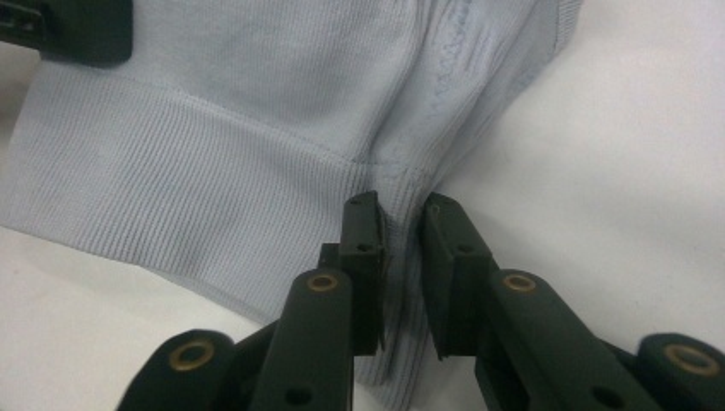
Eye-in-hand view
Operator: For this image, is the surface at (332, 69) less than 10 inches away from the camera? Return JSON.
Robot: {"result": true}
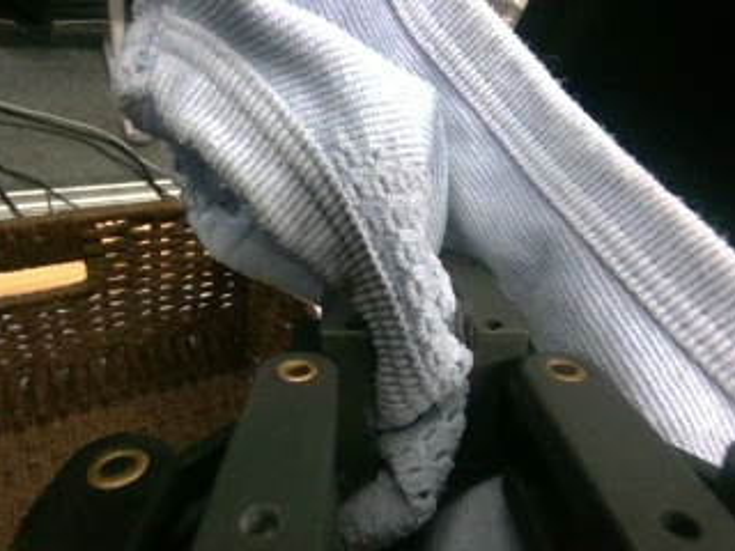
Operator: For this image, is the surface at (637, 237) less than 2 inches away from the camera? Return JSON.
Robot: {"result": false}
